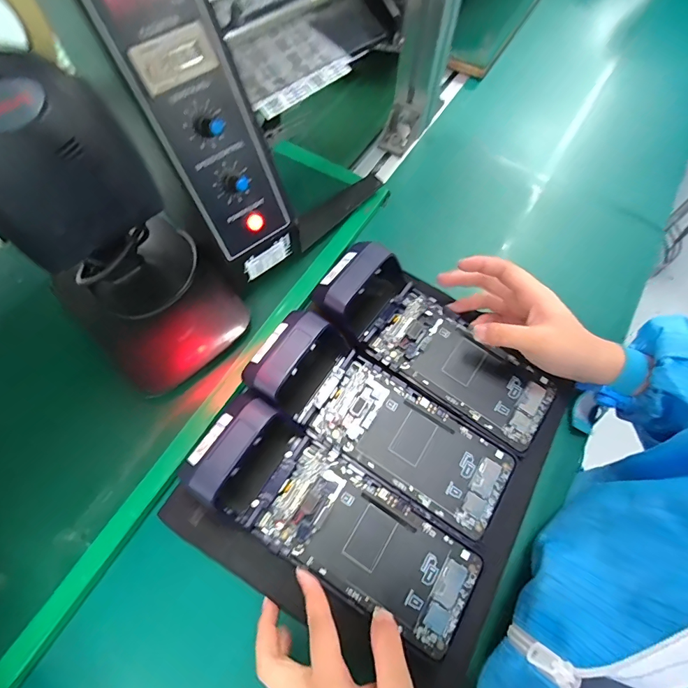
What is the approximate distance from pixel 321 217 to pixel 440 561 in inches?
13.90

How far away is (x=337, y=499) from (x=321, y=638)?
0.282ft

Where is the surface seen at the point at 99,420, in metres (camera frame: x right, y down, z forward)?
(-0.199, 0.063, 0.329)

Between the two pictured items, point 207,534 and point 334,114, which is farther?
point 334,114

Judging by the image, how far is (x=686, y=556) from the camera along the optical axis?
0.627 ft

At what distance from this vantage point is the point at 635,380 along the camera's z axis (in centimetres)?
31.9

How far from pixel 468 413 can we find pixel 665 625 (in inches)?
6.99

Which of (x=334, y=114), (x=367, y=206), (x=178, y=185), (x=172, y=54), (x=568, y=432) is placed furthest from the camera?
(x=334, y=114)

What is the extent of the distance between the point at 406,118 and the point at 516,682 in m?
0.518

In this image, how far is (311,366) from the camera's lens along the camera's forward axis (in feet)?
1.179

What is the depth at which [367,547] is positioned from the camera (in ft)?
0.968

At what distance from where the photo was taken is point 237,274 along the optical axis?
369mm

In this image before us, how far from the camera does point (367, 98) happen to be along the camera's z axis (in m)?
0.563

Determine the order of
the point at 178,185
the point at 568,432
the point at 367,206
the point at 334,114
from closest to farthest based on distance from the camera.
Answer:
the point at 178,185, the point at 568,432, the point at 367,206, the point at 334,114

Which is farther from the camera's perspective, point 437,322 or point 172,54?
point 437,322

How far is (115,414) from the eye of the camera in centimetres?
33.1

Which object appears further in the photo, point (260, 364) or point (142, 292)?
point (142, 292)

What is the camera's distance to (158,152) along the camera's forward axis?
269 millimetres

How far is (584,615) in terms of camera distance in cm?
20.8

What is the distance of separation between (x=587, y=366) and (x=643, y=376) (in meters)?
0.047

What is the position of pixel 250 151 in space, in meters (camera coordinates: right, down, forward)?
(-0.069, -0.143, 0.300)

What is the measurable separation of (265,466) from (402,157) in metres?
0.389

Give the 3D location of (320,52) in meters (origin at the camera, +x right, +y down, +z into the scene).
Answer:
(-0.018, -0.225, 0.311)
